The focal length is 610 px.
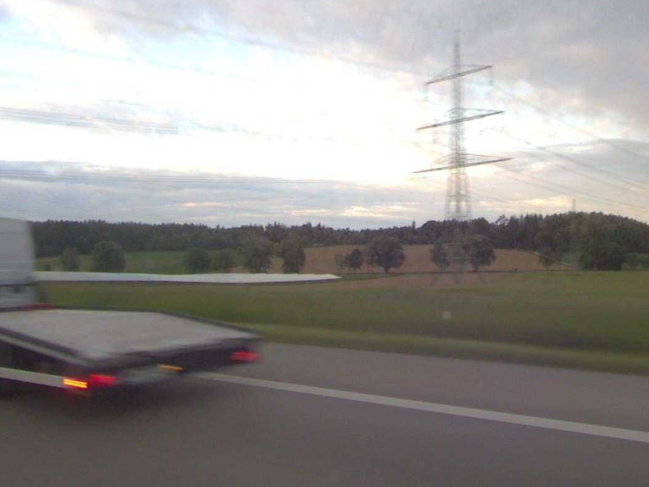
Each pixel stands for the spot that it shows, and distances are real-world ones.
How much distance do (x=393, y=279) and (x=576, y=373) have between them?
13.4 metres

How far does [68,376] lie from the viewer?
6553mm

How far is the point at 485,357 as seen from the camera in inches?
365

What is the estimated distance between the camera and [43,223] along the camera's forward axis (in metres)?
9.77

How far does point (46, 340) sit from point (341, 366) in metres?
4.00

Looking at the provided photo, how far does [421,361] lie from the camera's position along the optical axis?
9.13m

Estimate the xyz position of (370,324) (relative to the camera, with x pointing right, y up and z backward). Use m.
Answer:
(1.04, -1.70, -13.26)

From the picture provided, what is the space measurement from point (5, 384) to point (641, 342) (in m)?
9.25

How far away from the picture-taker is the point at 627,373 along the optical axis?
302 inches

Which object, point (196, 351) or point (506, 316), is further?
point (506, 316)

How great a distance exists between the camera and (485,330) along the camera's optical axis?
37.5 ft

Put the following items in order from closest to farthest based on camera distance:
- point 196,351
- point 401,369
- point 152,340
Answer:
point 196,351 → point 152,340 → point 401,369

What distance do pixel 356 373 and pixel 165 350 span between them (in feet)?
10.5

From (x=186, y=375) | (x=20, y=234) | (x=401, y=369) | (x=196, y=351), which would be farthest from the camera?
(x=20, y=234)

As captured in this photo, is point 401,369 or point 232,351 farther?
point 401,369

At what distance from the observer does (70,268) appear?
10.0 meters

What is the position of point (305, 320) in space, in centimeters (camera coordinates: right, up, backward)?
(-40, -175, -1459)

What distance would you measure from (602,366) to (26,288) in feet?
26.8

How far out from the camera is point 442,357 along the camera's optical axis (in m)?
9.52

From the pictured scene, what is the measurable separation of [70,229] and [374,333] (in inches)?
214

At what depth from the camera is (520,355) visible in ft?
29.4

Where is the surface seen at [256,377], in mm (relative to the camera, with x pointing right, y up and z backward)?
(-628, -1233, -6001)
